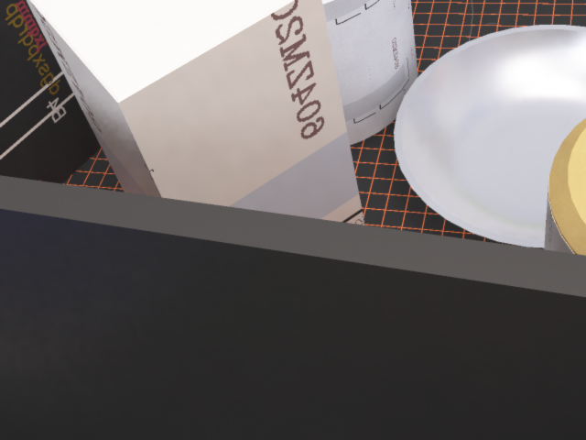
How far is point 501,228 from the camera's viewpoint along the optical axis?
1.093ft

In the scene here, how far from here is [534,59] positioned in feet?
1.240

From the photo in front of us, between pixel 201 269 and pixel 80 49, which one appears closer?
pixel 201 269

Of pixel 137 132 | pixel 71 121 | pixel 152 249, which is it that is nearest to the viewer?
pixel 152 249

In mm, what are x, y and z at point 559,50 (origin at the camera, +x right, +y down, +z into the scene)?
(113, -72, 375)

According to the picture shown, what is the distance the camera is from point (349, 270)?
0.140 m

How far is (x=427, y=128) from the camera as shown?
0.365m

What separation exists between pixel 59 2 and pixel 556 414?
188 mm

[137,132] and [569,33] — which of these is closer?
[137,132]

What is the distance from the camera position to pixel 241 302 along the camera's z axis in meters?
0.160

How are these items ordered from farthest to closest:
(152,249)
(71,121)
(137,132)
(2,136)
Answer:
(71,121), (2,136), (137,132), (152,249)

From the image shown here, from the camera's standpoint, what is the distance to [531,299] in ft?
0.430

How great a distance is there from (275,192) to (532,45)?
0.153 metres

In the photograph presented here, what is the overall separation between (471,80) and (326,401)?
9.00 inches

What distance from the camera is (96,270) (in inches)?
6.59

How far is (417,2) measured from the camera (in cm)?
43.9

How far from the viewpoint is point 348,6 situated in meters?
0.326

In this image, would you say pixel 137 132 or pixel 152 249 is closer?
pixel 152 249

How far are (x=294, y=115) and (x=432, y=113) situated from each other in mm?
112

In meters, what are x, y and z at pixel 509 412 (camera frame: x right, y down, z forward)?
(0.040, 0.035, 0.162)

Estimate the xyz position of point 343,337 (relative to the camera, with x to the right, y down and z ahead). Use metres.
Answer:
(0.009, 0.021, 0.159)

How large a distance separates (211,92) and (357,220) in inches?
3.89

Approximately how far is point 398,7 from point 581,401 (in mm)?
229
